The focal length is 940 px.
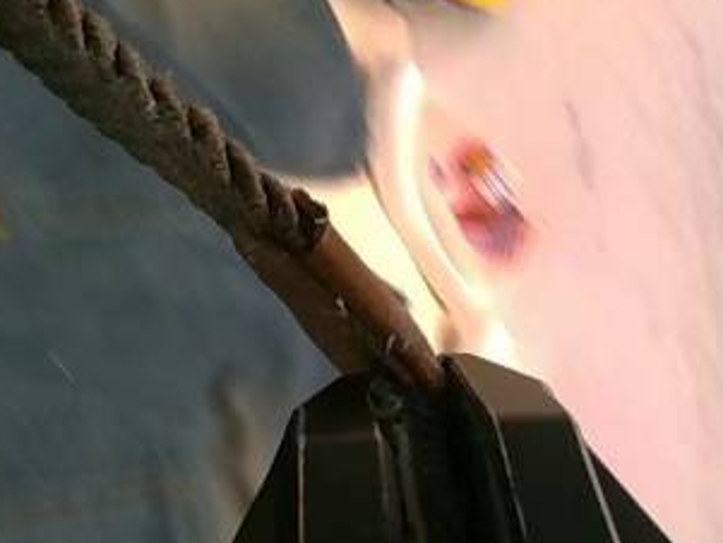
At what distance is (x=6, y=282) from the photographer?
26.8 cm

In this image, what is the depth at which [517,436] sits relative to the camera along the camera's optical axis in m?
0.072

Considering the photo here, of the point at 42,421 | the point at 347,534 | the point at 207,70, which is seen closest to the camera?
the point at 347,534

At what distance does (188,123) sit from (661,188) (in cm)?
59.0

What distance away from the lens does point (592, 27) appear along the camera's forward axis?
647 mm

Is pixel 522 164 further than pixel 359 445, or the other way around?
pixel 522 164

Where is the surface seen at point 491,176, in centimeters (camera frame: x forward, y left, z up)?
(62.7, -8.5, 6.2)

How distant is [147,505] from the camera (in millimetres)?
306

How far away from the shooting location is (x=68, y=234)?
295mm

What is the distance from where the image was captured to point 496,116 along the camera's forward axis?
67.4cm

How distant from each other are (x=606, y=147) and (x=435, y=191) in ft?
0.431

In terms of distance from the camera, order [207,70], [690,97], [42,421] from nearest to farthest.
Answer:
[42,421] < [207,70] < [690,97]

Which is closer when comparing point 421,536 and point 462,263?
point 421,536

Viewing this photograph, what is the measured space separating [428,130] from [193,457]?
0.321 metres

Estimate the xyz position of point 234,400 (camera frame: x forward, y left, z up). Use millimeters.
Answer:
(366, 50, -50)

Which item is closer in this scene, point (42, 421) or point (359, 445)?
point (359, 445)

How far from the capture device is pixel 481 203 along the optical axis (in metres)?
0.626

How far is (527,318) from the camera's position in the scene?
0.670m

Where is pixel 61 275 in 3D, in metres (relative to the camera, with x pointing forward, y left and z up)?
(0.290, 0.093, -0.001)

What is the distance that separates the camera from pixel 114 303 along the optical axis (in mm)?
310

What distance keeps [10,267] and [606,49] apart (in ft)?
1.577

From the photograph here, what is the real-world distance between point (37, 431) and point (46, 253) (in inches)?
2.12
